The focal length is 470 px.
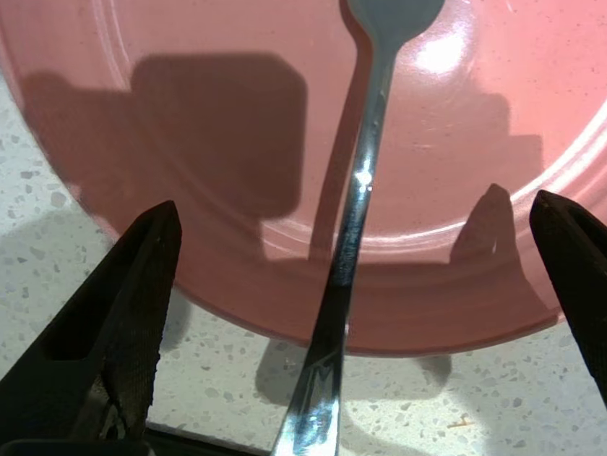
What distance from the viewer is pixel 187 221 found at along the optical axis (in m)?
0.139

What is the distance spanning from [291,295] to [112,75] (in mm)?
80

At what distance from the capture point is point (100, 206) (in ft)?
0.423

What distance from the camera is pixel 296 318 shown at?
0.436 ft

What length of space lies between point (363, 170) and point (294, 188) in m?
0.027

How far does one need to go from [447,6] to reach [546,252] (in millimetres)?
71

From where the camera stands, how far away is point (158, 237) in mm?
103

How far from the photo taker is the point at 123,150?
135mm

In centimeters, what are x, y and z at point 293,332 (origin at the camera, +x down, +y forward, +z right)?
(2.9, 13.0, -0.3)

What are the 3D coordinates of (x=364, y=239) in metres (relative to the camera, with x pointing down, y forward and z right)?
(0.004, 0.144, 0.019)

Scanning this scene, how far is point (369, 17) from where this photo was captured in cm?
11.9

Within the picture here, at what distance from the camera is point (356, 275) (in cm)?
14.3

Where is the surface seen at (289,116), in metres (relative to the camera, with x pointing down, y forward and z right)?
(-0.032, 0.137, -0.004)

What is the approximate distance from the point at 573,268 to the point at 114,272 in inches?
3.76

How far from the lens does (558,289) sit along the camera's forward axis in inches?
4.24

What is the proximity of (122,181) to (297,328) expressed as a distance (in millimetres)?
65

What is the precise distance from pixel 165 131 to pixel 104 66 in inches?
0.93

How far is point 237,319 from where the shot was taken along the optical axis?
12.9 centimetres
